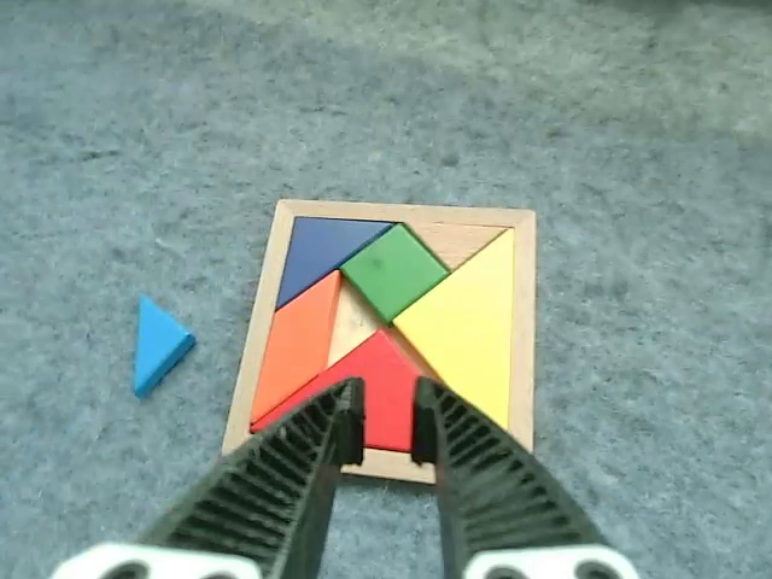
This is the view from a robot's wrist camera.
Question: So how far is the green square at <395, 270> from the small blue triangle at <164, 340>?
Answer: Somewhere around 10.4cm.

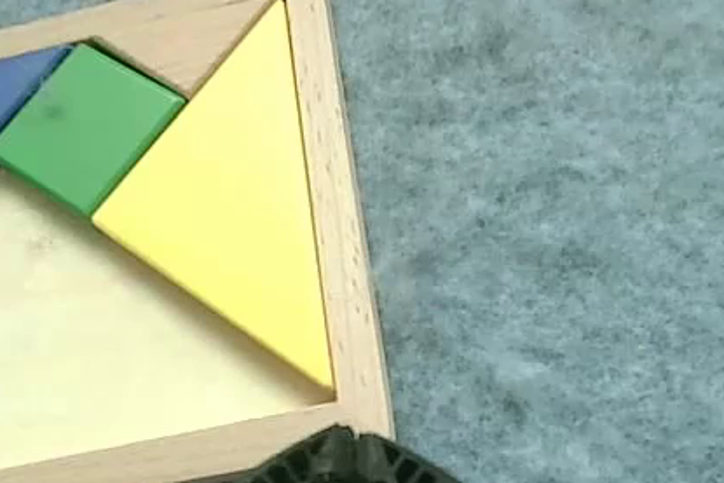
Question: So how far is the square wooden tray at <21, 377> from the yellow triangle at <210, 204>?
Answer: Somewhere around 5.5cm.

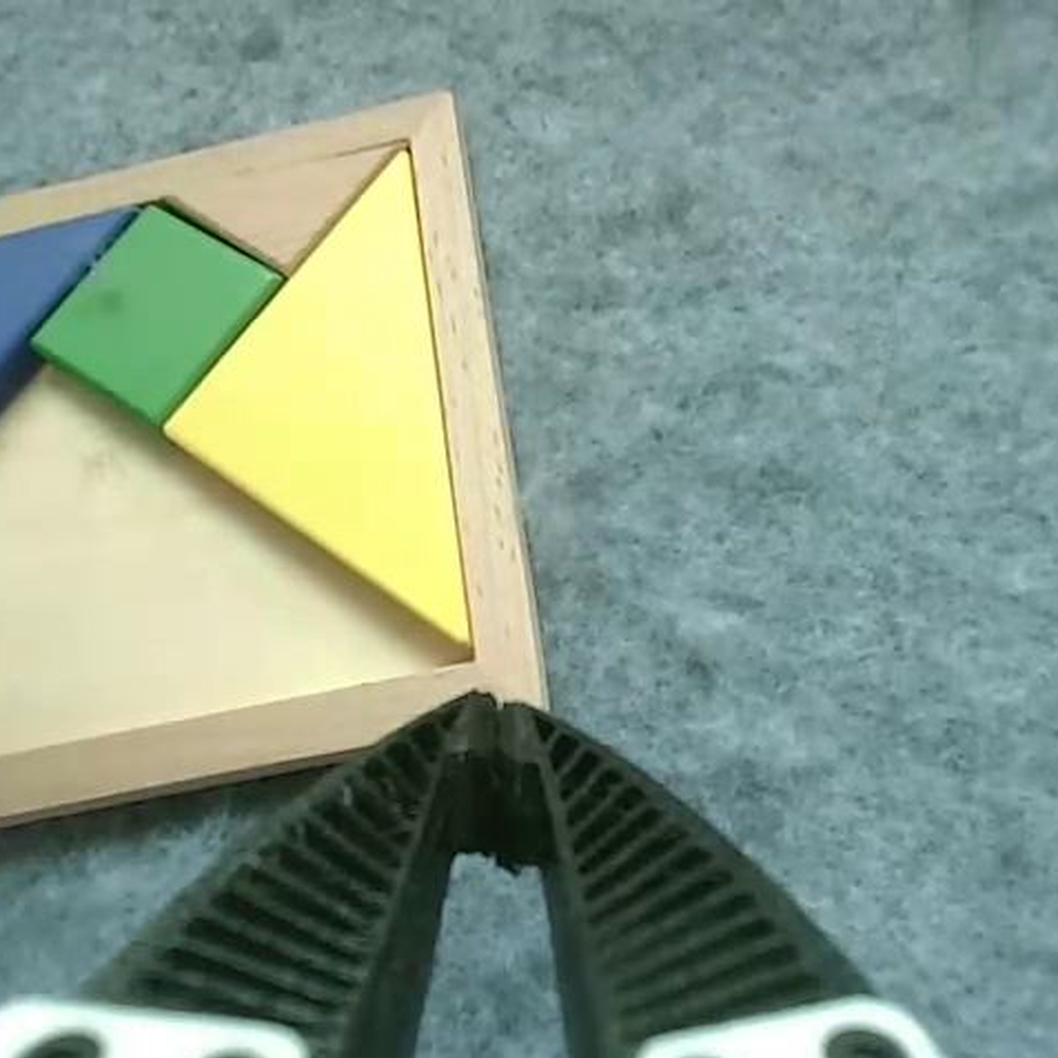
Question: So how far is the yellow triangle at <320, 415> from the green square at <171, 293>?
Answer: Somewhere around 3.9cm.

